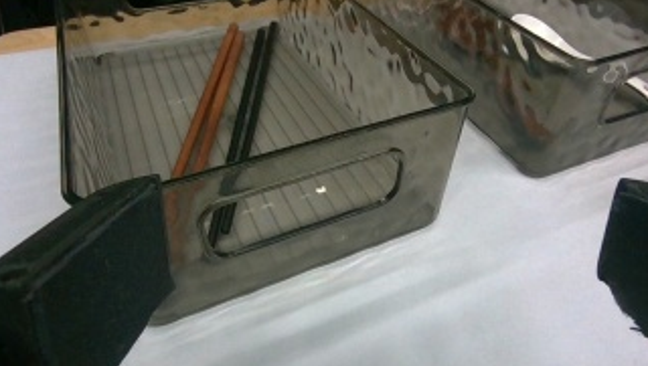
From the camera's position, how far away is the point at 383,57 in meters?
0.240

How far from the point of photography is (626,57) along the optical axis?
0.680 feet

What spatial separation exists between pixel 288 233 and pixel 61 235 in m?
0.126

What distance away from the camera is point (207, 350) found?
0.182 metres

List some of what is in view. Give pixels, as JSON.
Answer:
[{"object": "white spoon", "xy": [543, 37]}]

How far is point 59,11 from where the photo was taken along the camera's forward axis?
233mm

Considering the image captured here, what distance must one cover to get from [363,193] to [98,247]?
187 millimetres

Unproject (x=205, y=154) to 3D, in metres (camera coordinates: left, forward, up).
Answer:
(0.069, 0.260, 0.017)

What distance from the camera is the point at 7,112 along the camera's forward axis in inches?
11.92

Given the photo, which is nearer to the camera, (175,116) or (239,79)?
(175,116)

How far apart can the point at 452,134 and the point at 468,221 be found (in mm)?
66

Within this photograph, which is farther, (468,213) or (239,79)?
(239,79)

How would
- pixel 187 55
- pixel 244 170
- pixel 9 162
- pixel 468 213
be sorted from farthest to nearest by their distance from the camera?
pixel 187 55 > pixel 9 162 > pixel 468 213 > pixel 244 170

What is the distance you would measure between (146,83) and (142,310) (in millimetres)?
283

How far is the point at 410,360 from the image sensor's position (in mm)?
178

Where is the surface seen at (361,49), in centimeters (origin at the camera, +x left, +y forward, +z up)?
(-2.2, 26.0, 7.9)

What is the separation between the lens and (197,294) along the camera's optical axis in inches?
7.25

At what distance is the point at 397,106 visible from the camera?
240 mm
